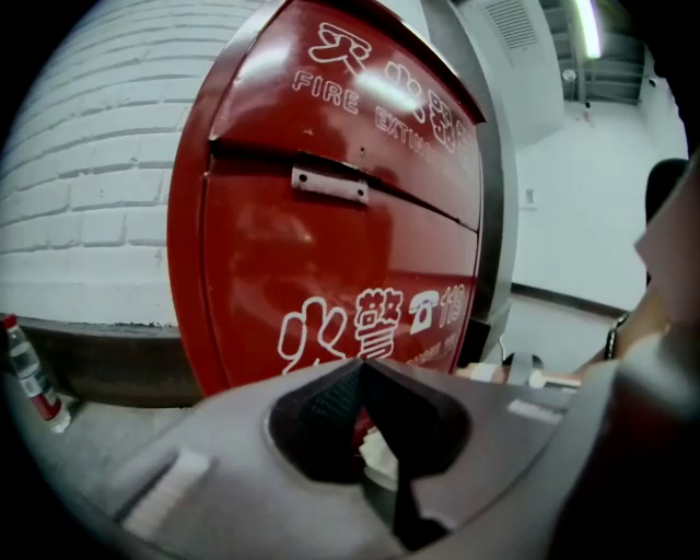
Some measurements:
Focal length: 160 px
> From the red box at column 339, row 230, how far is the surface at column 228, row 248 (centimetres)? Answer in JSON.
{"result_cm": 5.6}
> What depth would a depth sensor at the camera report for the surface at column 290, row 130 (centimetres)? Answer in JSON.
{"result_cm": 6.0}
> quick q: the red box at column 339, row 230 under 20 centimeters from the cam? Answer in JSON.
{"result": true}
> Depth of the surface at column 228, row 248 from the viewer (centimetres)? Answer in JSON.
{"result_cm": 6.0}
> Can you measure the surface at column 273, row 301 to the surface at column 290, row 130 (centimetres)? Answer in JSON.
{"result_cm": 8.3}
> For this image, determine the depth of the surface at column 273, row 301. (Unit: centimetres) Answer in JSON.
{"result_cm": 7.5}
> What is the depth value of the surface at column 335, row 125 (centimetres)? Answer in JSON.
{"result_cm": 7.0}
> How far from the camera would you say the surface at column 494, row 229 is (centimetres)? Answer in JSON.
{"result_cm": 34.4}
